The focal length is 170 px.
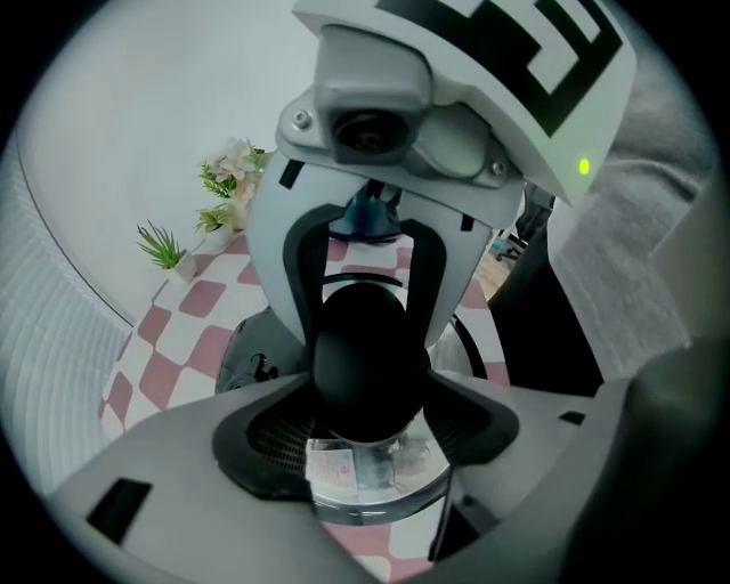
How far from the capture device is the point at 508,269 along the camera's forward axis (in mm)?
1555

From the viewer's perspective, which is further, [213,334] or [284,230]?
[213,334]

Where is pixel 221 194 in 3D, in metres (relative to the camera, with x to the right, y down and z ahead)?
(-0.305, -0.203, 0.276)

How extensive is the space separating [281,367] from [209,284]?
0.245m

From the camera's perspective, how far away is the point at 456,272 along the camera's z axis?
3.85 inches

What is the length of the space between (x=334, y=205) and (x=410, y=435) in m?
0.184

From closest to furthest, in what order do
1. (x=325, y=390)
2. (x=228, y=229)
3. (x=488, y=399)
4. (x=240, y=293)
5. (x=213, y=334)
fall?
1. (x=488, y=399)
2. (x=325, y=390)
3. (x=213, y=334)
4. (x=240, y=293)
5. (x=228, y=229)

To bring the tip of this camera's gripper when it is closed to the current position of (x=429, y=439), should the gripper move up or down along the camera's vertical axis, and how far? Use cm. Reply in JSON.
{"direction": "down", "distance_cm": 8.2}

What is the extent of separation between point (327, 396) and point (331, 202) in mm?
96

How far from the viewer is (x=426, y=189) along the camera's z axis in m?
0.073

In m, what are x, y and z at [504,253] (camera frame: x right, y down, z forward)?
(1.589, -0.404, 1.619)

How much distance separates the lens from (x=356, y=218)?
256 mm

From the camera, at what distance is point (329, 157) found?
63 millimetres

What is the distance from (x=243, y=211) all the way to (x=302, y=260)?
0.337 meters

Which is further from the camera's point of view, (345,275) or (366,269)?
(366,269)

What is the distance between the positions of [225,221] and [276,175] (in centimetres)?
30.3

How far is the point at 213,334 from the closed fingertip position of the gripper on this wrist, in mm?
214

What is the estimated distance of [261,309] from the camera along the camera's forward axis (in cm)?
20.8

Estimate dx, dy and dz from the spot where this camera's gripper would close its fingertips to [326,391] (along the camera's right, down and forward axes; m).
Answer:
(-0.027, -0.002, -0.032)

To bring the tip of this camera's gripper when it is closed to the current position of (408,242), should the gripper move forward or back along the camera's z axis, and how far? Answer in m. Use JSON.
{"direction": "forward", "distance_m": 0.213}

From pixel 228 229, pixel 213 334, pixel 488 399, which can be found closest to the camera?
pixel 488 399

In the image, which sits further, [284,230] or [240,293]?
[240,293]

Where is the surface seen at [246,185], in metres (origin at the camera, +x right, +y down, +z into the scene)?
(-0.232, -0.205, 0.269)

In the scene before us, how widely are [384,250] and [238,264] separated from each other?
261mm

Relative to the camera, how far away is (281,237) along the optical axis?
0.280ft

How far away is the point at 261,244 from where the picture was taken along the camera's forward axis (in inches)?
3.43

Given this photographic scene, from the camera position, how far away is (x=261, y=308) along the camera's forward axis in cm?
20.8
